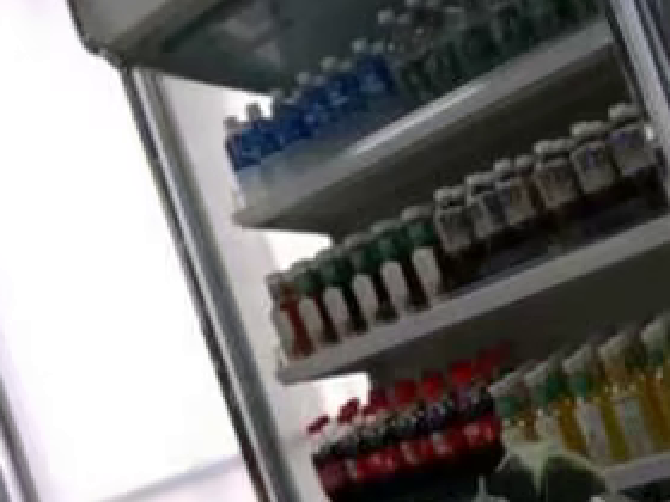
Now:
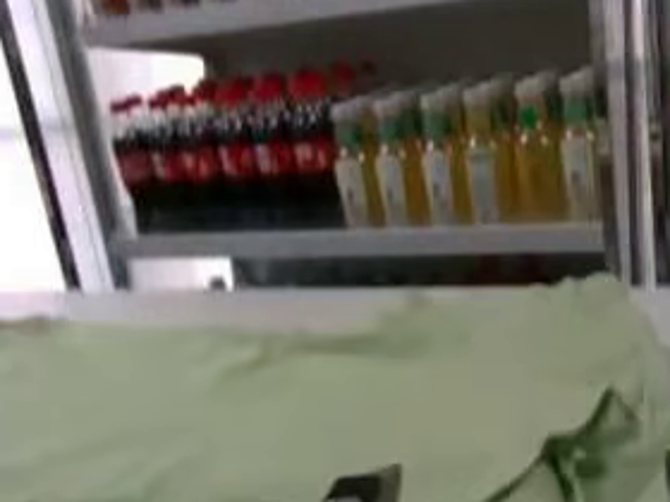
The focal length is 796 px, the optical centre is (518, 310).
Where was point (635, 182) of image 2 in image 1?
out of view
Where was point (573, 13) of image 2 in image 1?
out of view
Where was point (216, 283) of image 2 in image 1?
out of view
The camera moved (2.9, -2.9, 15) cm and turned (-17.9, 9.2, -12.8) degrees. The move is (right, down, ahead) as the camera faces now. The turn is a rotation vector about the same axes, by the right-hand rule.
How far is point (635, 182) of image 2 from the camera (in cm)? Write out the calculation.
Match in image 1: out of view, so can't triangulate
Estimated depth ≈ 96.4 cm
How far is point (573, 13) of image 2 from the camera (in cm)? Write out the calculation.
Match in image 1: out of view, so can't triangulate
Estimated depth ≈ 133.2 cm
